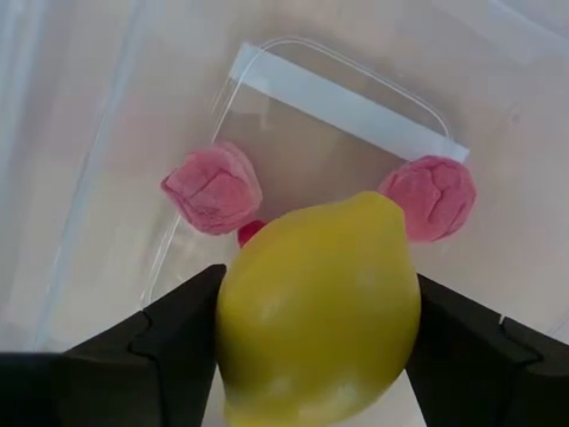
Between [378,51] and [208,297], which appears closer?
[208,297]

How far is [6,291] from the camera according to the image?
0.146 m

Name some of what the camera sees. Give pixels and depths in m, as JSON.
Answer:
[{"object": "lemon", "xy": [319, 311], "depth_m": 0.074}, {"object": "tupperware", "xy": [273, 154], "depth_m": 0.130}]

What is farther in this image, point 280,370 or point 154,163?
point 154,163

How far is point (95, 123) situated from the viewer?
12.4 centimetres

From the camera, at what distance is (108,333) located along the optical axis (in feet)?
0.211

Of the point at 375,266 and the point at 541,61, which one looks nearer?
the point at 375,266

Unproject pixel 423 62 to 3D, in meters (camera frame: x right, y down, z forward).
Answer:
(0.043, -0.047, 0.122)

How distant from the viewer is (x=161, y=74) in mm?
120

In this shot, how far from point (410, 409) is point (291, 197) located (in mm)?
114

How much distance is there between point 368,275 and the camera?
2.95 inches

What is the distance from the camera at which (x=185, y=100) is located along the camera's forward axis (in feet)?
0.403

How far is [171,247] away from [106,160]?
38 millimetres

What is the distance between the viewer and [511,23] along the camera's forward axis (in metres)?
0.119

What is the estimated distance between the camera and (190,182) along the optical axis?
106 mm

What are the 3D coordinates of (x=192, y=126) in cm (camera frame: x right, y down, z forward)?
(-3.1, -2.9, 12.6)

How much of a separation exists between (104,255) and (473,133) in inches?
5.42

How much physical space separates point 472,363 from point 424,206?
54 mm
